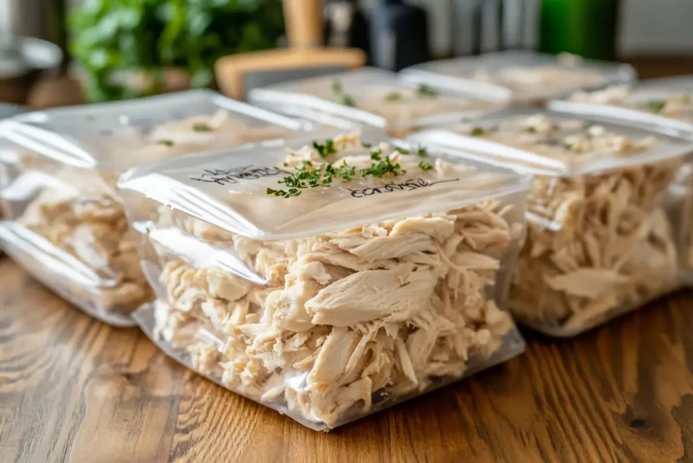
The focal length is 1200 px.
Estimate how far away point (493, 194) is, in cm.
58.0
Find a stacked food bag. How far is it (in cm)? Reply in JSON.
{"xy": [327, 270], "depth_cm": 53.8}
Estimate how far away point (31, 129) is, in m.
0.706
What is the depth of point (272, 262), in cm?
54.8
